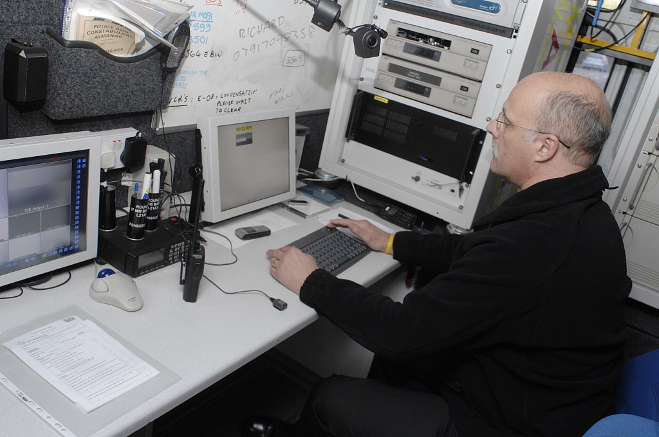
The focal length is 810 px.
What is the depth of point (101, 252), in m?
2.05
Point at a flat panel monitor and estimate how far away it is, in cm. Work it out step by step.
Location: (247, 162)
Edge pixels: (212, 222), (277, 110)
Size in pixels = √((277 − 212)² + (222 − 110)²) = 129 px
Real size ≈ 38.1 cm
Depth = focal length × real size ÷ size in pixels = 810 × 38.1 ÷ 129 = 239.2 cm
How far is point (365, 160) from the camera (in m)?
2.78
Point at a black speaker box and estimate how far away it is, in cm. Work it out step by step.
Location: (25, 74)
Edge pixels: (23, 39), (27, 110)
Size in pixels = √((27 − 23)² + (110 − 39)²) = 71 px
Real size ≈ 16.3 cm
Depth = focal length × real size ÷ size in pixels = 810 × 16.3 ÷ 71 = 186.0 cm
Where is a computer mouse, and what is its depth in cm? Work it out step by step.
Location: (116, 290)
Edge pixels: (92, 280), (143, 303)
Size in pixels = √((143 − 92)² + (303 − 280)²) = 56 px
Real size ≈ 12.9 cm
Depth = focal length × real size ÷ size in pixels = 810 × 12.9 ÷ 56 = 186.6 cm
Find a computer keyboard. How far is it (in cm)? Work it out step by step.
Location: (332, 249)
Edge pixels: (291, 243), (367, 254)
Size in pixels = √((367 − 291)² + (254 − 243)²) = 77 px
Real size ≈ 22.3 cm
Depth = focal length × real size ÷ size in pixels = 810 × 22.3 ÷ 77 = 234.6 cm
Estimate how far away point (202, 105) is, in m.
2.39
